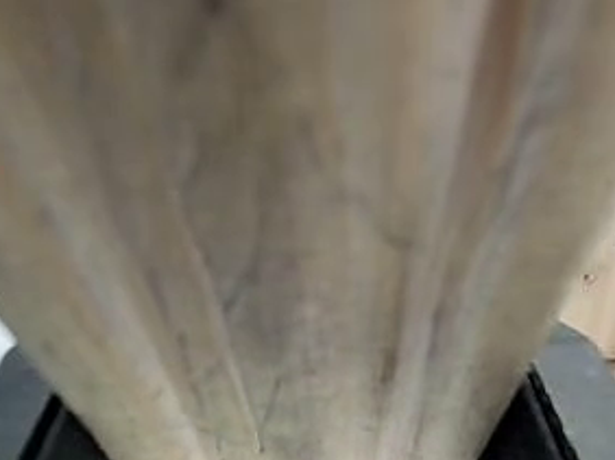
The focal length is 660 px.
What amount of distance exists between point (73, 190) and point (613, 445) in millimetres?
52

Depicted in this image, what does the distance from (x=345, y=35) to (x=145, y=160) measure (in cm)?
1.6

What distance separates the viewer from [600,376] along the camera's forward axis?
68mm

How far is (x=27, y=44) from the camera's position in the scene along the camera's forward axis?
4.0cm

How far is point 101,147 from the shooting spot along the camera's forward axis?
0.044 metres

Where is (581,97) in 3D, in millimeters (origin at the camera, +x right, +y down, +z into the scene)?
(18, -9, 45)

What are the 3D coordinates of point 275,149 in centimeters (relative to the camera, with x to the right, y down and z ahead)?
(-0.2, -0.5, 4.5)

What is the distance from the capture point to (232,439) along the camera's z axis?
0.063 metres

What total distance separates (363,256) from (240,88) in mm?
17

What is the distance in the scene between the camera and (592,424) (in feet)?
0.205

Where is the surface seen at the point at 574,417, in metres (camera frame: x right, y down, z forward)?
(0.025, 0.018, 0.063)

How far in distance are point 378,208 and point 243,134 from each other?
0.012 metres

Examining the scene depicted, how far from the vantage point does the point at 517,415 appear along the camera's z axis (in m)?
0.067

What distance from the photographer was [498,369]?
0.062m

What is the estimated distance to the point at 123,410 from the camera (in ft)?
0.202

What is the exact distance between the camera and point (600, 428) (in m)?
0.062
